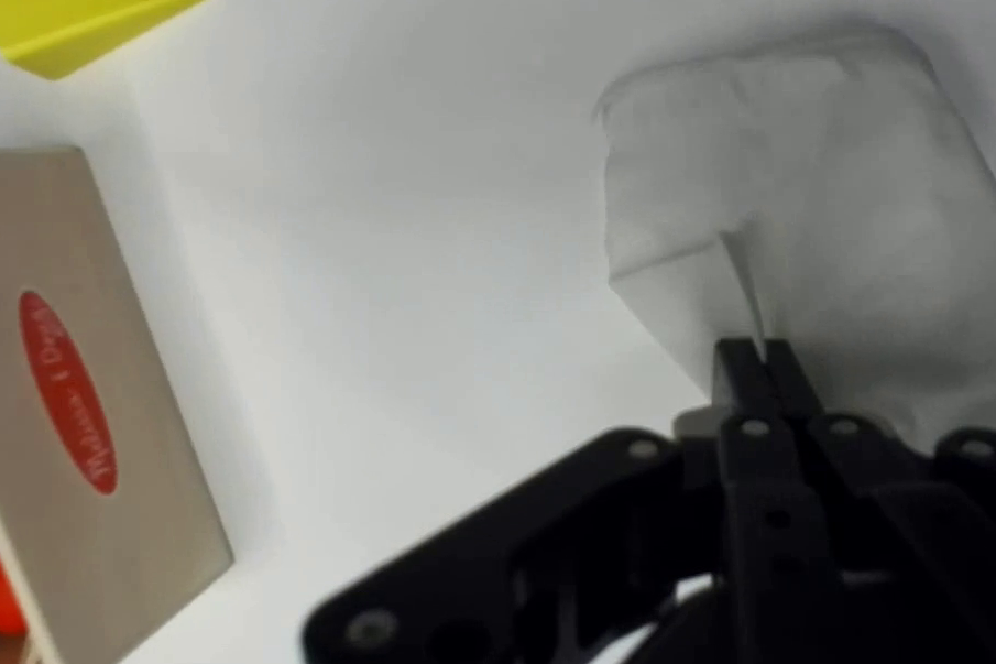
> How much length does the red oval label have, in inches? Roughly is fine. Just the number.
2
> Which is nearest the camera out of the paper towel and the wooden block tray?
paper towel
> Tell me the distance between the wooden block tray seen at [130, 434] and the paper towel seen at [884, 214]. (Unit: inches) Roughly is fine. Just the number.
8
